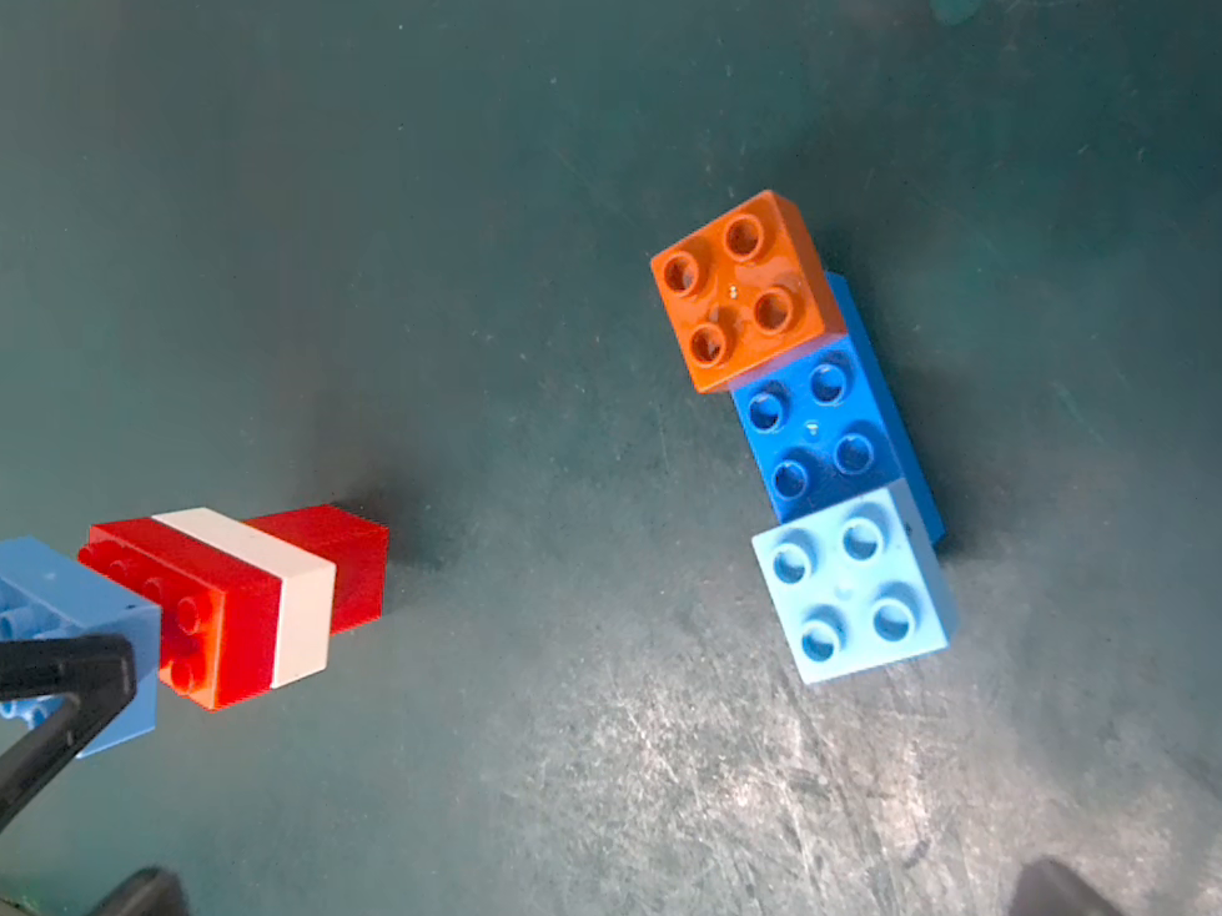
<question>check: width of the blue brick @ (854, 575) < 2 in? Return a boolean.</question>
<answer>true</answer>
